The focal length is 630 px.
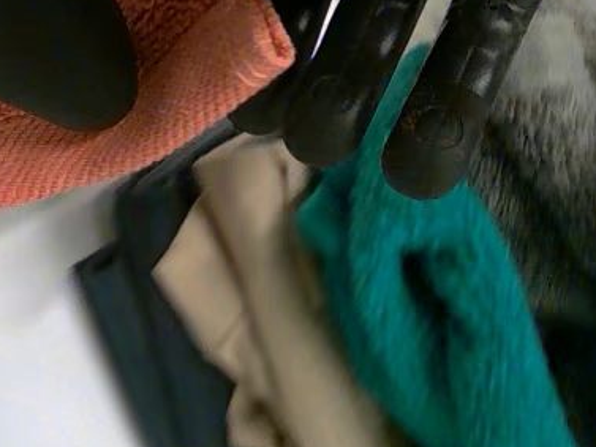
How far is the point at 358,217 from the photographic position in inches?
6.72

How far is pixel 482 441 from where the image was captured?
0.531 feet

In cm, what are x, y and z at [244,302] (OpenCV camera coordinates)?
(-1.8, 2.5, 20.4)

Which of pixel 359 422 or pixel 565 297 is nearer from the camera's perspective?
pixel 565 297

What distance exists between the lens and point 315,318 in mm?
201

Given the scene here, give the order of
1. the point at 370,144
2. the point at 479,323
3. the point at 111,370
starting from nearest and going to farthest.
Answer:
the point at 479,323
the point at 370,144
the point at 111,370

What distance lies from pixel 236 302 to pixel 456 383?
0.073 metres

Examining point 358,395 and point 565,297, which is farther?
point 358,395

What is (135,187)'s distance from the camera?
21.2cm

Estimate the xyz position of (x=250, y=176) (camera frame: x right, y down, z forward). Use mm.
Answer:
(-15, -15, 197)

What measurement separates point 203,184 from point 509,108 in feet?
0.318

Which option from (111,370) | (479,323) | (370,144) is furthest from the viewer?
(111,370)

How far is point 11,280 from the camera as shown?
196mm

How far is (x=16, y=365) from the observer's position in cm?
19.2

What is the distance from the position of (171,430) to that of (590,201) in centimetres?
15.5

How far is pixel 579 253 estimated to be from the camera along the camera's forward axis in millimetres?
165

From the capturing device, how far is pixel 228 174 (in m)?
0.198

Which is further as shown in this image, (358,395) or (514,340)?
(358,395)

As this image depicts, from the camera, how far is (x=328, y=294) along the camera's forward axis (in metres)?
0.199

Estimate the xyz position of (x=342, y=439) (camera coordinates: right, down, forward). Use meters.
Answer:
(0.013, 0.068, 0.203)

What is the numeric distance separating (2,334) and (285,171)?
0.103 meters

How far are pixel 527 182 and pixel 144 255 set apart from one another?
4.64 inches

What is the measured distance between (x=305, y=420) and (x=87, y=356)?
8.0 centimetres
